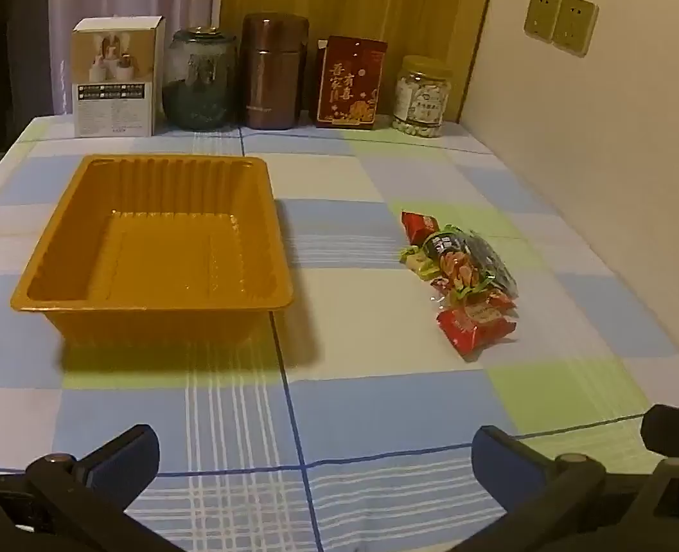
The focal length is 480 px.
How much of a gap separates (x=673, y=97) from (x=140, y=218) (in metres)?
0.662

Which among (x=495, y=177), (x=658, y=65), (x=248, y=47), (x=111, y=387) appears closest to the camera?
(x=111, y=387)

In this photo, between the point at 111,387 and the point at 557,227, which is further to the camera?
the point at 557,227

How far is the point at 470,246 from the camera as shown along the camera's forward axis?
52.2 centimetres

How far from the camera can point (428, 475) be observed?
1.022ft

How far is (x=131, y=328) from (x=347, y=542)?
0.215 meters

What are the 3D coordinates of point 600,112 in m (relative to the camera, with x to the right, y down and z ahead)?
(0.377, -0.240, 0.592)

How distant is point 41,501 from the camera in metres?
0.068

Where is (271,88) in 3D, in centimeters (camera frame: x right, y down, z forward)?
(-10.8, -30.9, 74.1)

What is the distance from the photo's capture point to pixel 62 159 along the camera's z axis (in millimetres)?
607

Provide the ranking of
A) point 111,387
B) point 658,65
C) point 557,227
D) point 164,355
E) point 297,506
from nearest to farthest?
point 297,506
point 111,387
point 164,355
point 658,65
point 557,227

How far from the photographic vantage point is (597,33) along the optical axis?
1.864 ft

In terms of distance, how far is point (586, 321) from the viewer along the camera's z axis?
48.7cm

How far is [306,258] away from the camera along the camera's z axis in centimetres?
49.7

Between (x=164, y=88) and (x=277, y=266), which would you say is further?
(x=164, y=88)

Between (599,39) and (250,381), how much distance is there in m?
0.659

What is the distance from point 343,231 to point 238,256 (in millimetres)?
130

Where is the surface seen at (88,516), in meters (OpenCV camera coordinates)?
(-0.041, 0.039, 0.064)

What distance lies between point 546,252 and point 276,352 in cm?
40.0

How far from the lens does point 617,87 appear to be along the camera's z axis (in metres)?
0.553

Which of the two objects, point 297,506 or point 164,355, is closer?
point 297,506

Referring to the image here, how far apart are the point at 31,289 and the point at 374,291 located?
0.310m

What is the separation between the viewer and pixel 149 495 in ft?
0.868
